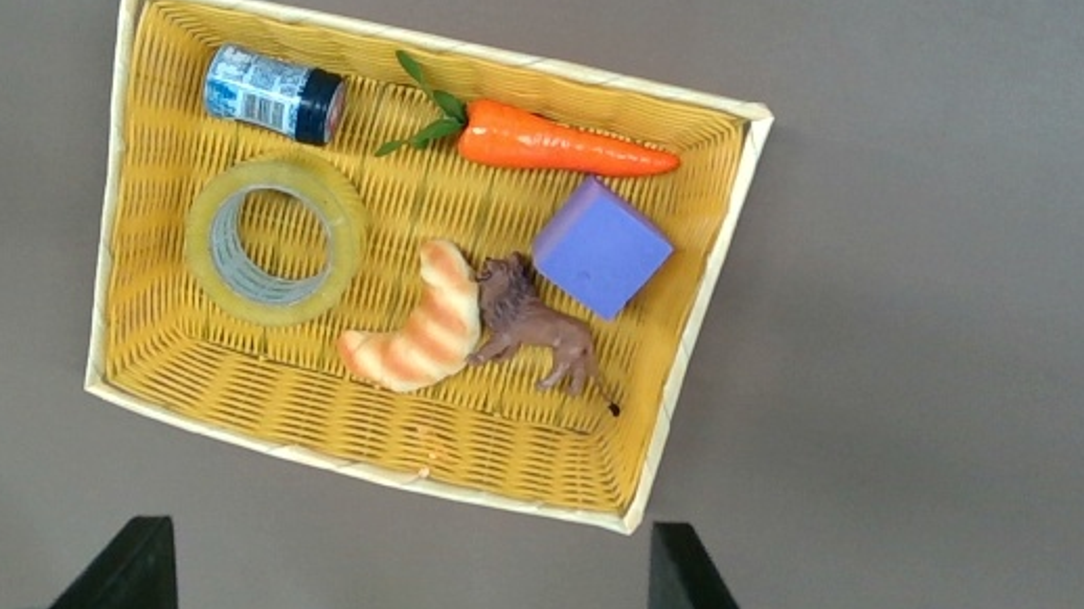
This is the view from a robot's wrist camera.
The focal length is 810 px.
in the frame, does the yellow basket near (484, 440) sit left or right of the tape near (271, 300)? right
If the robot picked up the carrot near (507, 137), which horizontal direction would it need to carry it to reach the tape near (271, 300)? left
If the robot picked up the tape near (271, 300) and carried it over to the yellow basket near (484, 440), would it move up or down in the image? down
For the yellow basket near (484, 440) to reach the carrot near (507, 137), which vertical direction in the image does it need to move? up
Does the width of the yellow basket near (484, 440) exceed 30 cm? yes
